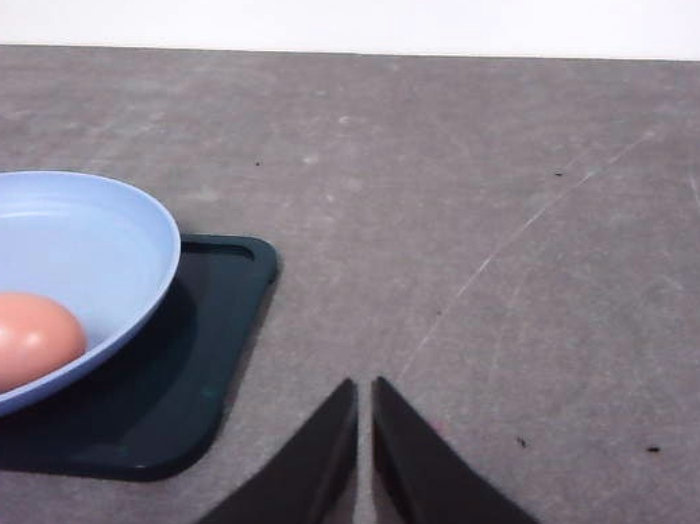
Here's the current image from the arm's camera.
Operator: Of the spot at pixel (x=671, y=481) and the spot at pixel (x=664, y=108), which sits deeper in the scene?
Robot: spot at pixel (x=664, y=108)
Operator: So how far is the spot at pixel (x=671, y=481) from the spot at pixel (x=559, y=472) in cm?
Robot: 4.3
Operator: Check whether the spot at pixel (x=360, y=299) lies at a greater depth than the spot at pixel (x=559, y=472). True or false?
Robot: true
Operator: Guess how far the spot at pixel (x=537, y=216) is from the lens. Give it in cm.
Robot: 39.8
